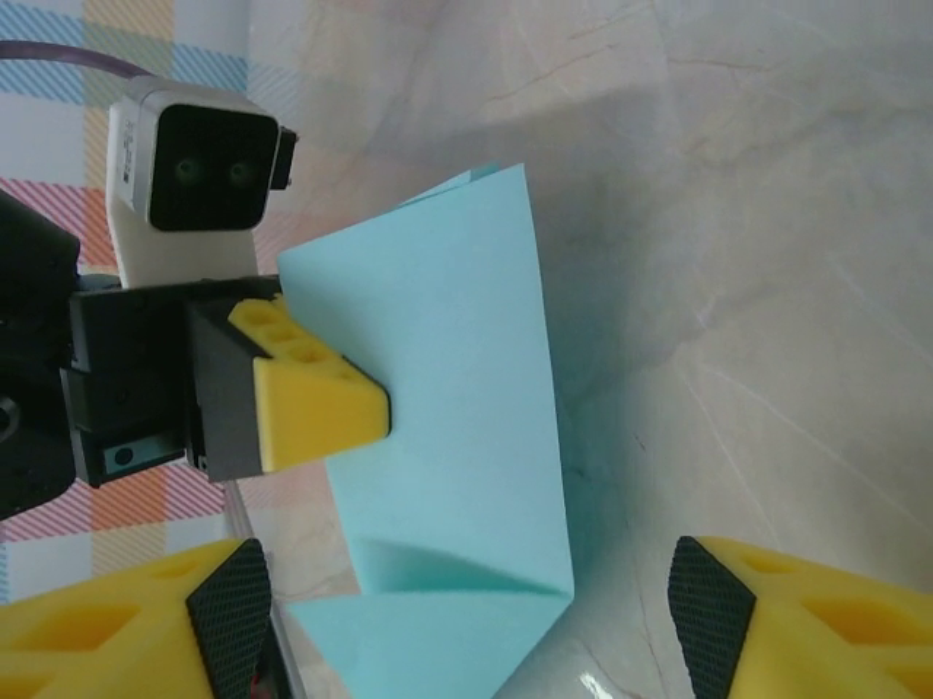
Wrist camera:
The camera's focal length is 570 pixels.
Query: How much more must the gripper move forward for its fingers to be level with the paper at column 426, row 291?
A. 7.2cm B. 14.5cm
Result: A
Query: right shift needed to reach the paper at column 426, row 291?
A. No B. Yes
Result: A
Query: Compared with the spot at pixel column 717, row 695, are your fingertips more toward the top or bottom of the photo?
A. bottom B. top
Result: B
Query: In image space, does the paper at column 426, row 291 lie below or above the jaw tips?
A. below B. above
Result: B
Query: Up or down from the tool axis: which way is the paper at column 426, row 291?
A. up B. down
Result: A
